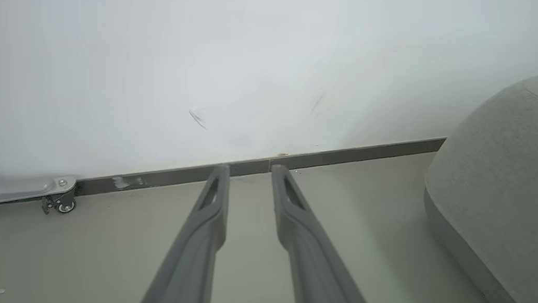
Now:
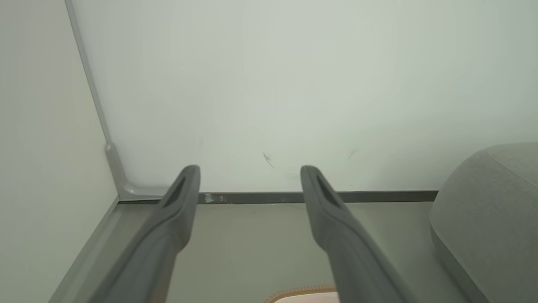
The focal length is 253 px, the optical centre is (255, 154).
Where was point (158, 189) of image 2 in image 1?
[33, 181]
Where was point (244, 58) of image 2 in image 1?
out of view
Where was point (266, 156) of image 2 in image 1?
[194, 116]
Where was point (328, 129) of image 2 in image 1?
[283, 66]
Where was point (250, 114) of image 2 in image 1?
[154, 49]
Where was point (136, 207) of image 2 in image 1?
[11, 209]
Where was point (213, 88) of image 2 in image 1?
[76, 3]
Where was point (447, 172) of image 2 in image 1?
[434, 118]
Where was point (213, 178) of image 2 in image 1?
[122, 156]
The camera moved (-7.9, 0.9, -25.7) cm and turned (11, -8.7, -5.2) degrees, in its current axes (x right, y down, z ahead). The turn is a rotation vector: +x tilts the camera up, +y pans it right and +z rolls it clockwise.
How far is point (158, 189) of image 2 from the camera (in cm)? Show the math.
Match in image 1: (33, 181)
Lens distortion: too large to triangulate
Depth by eye ≈ 83.5 cm
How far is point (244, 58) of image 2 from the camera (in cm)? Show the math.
Match in image 1: out of view, so can't triangulate
Depth by eye ≈ 68.2 cm
